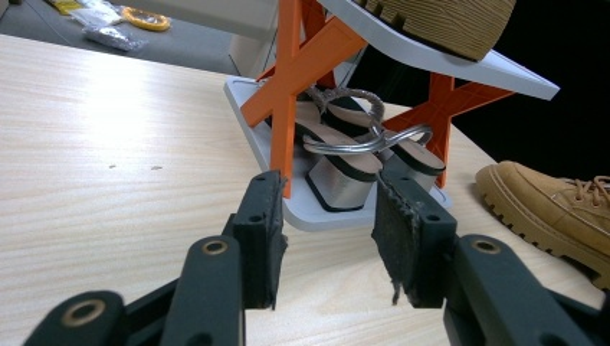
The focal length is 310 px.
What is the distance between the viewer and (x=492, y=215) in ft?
1.434

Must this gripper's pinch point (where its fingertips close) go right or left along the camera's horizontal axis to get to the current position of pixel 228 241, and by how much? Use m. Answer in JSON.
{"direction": "left", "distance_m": 0.027}

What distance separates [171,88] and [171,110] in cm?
4.8

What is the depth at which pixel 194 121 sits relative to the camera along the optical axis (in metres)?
0.337

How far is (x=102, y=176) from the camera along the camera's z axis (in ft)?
0.782

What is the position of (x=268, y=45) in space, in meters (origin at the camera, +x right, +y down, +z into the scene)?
(-0.186, -0.658, 1.605)

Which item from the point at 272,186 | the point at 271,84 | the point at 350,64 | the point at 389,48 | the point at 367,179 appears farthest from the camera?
the point at 350,64

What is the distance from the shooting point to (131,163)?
0.848 feet

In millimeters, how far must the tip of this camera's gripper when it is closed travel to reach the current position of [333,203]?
181

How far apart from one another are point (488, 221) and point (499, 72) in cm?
25.8

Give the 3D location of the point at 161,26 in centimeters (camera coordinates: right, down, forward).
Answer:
(-89.3, -91.7, 194.1)

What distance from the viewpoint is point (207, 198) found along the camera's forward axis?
10.34 inches

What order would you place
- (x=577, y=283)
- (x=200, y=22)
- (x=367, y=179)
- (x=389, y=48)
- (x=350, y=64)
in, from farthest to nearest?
(x=350, y=64), (x=200, y=22), (x=577, y=283), (x=367, y=179), (x=389, y=48)

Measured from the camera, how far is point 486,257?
0.063 metres

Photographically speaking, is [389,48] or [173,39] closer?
[389,48]

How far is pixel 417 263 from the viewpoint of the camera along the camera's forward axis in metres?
0.076

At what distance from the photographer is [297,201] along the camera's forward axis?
0.946ft

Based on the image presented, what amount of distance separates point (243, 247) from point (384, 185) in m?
0.048

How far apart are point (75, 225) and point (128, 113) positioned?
142 millimetres

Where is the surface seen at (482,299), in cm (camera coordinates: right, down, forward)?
(3.2, 2.2, 5.5)

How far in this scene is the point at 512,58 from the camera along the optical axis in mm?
1066

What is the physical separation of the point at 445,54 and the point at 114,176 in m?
0.254

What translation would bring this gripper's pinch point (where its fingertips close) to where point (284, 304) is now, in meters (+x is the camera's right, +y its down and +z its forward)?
(-0.024, 0.084, 0.104)

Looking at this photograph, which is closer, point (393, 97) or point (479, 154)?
point (479, 154)

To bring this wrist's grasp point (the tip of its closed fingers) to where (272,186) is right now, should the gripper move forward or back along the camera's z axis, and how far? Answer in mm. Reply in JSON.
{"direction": "back", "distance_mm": 21}

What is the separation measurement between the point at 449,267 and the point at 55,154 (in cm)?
27.9

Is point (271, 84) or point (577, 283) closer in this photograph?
point (271, 84)
